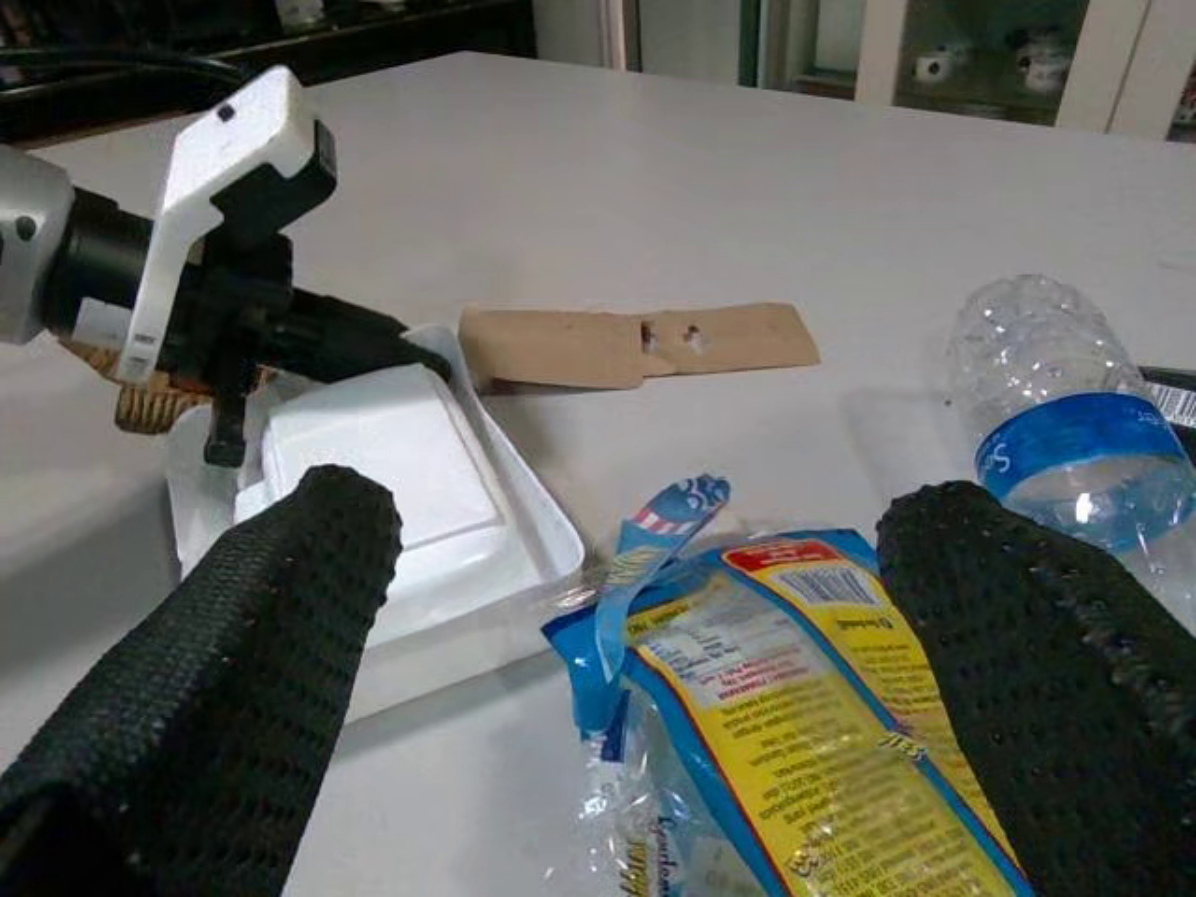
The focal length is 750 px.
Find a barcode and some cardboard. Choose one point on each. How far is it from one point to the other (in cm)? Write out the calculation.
Barcode: at (825, 583), depth ≈ 17.7 cm
Cardboard: at (595, 350), depth ≈ 33.0 cm
Gap across the image ≈ 9.3 cm
Depth gap = 33.0 - 17.7 = 15.3 cm
Straight-line distance = √(gap across the image² + depth gap²) = √(9.3² + 15.3²) = 17.9 cm
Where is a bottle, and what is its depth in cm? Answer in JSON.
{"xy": [1081, 456], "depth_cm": 19.2}
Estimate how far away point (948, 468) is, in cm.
25.7
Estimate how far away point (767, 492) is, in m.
0.25
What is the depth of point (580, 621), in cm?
17.7
